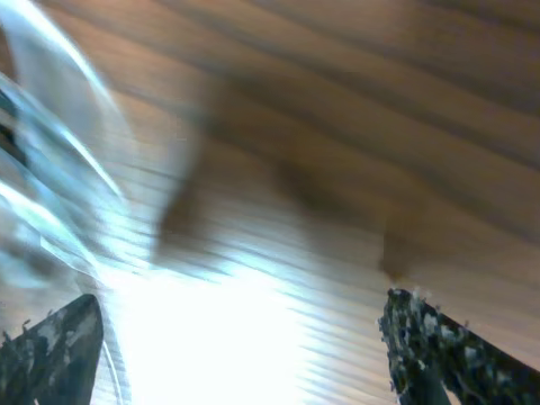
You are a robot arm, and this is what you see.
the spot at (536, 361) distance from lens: 4.6 in
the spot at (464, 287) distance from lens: 4.4 in
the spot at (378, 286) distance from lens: 4.5 in
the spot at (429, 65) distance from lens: 3.9 in
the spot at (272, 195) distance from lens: 4.3 in
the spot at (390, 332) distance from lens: 3.6 in
